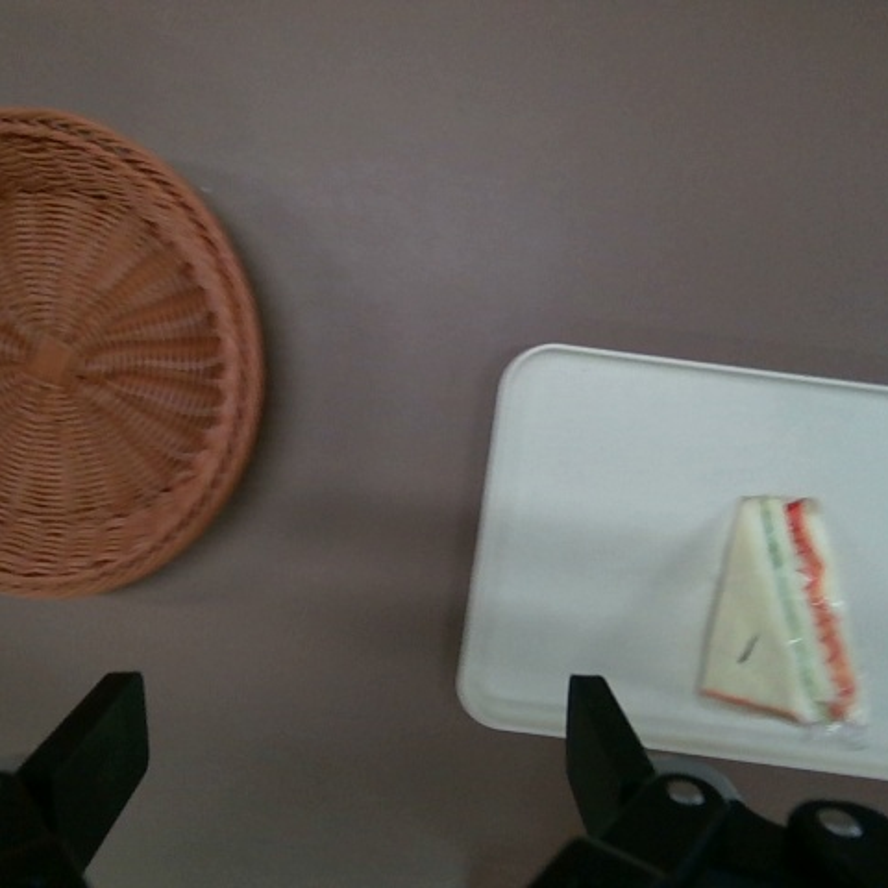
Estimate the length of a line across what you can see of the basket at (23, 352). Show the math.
True span ≈ 29.0 cm
Opposite edges: (41, 111), (41, 596)
Span in the image = 596 - 111 = 485 px
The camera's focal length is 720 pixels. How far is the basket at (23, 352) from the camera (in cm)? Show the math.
Depth = focal length · true span / span in the image = 720 · 29.0 / 485 = 43.1 cm
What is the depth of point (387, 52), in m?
0.45
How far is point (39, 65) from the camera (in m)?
0.46
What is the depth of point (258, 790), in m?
0.52
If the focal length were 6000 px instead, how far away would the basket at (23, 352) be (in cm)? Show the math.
Depth = focal length · true span / span in the image = 6000 · 29.0 / 485 = 358.8 cm
